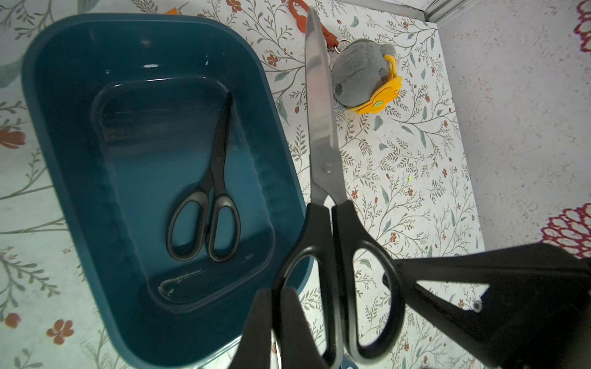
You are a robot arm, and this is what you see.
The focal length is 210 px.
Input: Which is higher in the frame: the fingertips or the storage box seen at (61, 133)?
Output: The storage box seen at (61, 133).
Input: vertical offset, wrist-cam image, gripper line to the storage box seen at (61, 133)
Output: Up by 51 millimetres.
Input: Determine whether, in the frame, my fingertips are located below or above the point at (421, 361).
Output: Above.
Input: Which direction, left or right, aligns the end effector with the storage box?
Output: Left.
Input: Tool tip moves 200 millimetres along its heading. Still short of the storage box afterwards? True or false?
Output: False.
